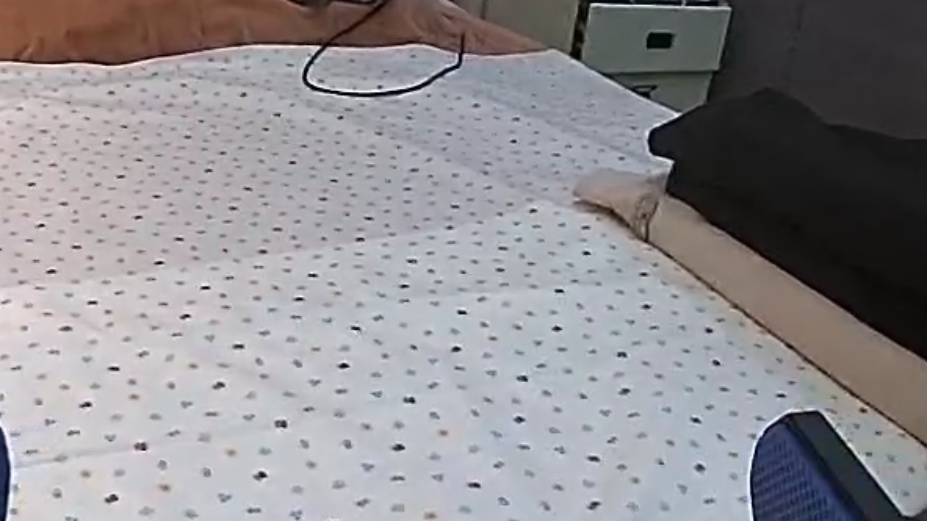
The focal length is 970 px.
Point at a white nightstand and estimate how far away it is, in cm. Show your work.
Position in the image: (660, 52)
Opposite edges: (484, 5), (720, 60)
Size in the image = sqrt((720 - 484)^2 + (60 - 5)^2) = 242 px
True size: about 49.8 cm
Distance = focal length * true size / size in the image = 970 * 49.8 / 242 = 199.6 cm
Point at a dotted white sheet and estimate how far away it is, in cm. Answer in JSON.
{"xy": [320, 376], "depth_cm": 54.9}
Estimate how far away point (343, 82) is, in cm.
107.3
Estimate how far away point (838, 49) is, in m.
1.670
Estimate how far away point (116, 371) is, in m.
0.529
